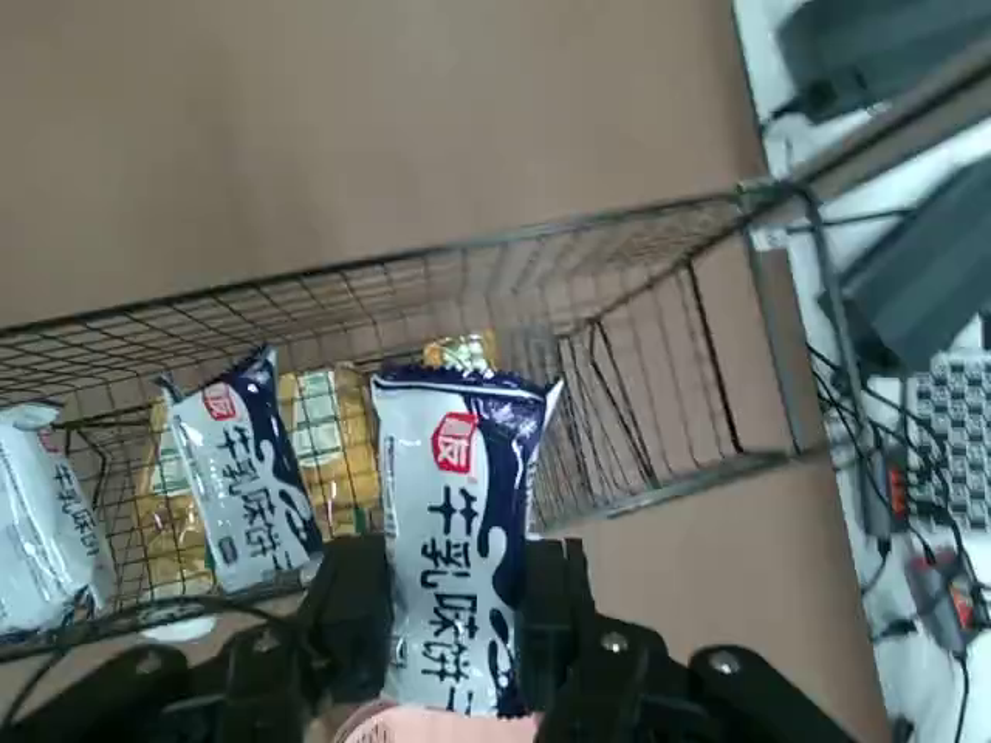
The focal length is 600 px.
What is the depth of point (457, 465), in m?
0.115
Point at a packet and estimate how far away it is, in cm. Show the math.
Location: (459, 432)
Endpoints: (428, 704), (468, 372)
Size in pixels = √((468 − 428)² + (704 − 372)²) = 334 px
Physical size ≈ 6.8 cm
Depth = focal length × physical size / size in pixels = 600 × 6.8 / 334 = 12.2 cm
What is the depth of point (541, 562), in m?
0.123
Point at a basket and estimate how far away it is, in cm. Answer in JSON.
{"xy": [593, 301], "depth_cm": 63.5}
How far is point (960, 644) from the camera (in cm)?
64.1
